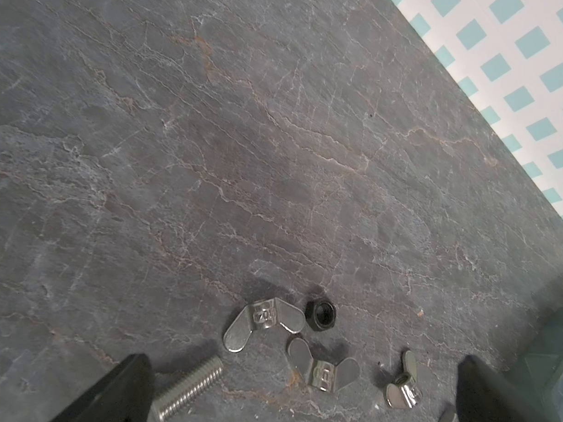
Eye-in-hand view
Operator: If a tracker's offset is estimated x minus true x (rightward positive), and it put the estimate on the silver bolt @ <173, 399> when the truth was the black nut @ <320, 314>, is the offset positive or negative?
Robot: negative
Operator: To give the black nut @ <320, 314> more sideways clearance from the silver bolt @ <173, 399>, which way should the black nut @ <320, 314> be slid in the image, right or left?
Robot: right
